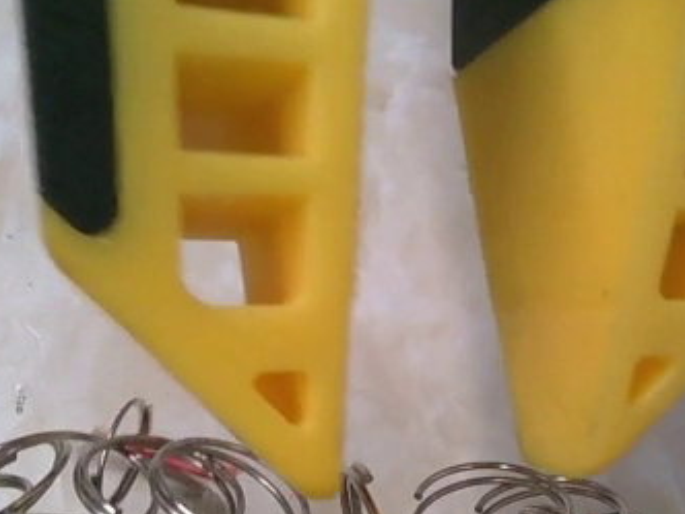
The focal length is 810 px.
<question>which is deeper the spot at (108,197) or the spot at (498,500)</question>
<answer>the spot at (498,500)</answer>
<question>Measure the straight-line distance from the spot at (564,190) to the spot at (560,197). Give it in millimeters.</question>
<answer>1 millimeter</answer>
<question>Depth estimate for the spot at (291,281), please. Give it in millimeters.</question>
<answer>75 millimeters</answer>
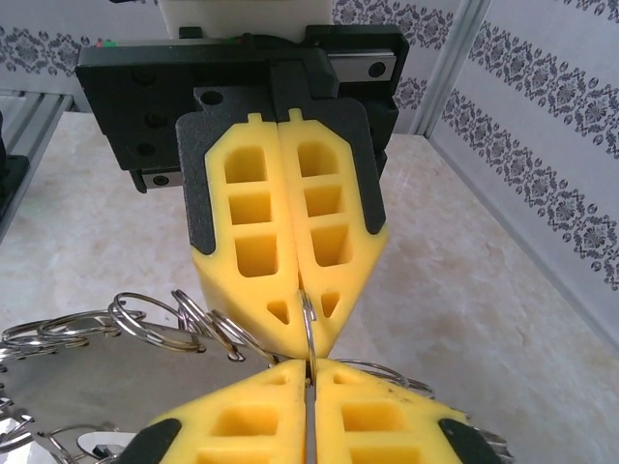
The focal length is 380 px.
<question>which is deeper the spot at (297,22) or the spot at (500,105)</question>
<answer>the spot at (500,105)</answer>
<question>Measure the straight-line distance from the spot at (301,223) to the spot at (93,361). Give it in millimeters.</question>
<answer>77 millimeters</answer>
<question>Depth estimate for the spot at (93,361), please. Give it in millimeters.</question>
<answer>114 millimeters</answer>
